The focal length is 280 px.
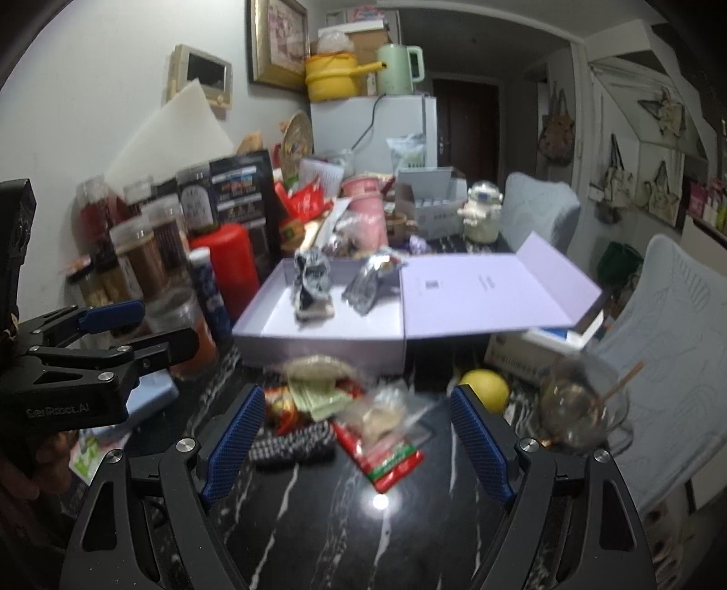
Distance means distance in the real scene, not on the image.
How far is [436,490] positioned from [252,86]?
1.078m

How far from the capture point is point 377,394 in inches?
10.78

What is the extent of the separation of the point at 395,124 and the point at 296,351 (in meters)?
0.988

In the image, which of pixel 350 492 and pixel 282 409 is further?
pixel 282 409

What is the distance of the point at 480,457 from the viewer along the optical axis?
0.080 m

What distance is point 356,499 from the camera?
21.5cm

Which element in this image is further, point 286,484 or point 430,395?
point 430,395

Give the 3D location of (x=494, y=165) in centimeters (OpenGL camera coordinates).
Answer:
(186.9, 197.9, -312.7)

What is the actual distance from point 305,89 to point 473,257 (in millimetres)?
1063

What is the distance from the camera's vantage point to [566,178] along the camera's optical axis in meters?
1.508

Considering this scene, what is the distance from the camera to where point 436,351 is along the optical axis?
14.77 inches

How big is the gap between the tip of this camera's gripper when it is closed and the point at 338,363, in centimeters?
17.3

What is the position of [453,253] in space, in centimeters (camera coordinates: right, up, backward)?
(23.3, 13.9, -64.6)

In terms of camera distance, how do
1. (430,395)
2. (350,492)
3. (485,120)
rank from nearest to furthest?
(350,492)
(430,395)
(485,120)

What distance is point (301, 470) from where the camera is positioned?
24.1 cm

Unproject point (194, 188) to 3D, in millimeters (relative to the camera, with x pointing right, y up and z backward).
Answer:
(-244, 183, -339)

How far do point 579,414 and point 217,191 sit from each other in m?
0.602

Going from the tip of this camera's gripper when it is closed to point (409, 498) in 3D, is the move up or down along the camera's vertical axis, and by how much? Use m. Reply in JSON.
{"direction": "down", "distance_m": 0.136}

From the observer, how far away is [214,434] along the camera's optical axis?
3.05 inches

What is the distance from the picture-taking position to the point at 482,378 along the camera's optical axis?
26.1cm

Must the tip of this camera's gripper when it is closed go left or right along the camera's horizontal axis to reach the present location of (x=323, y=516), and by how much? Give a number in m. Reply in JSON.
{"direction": "left", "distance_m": 0.032}

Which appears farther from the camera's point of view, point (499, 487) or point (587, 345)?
point (587, 345)

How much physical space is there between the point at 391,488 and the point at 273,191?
504 millimetres

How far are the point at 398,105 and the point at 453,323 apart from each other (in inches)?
38.42

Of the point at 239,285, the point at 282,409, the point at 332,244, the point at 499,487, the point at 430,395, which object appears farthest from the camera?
the point at 332,244

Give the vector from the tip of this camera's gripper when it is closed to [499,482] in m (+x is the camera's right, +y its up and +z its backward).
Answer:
(0.041, -0.015, 0.065)

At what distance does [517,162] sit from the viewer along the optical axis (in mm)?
2673
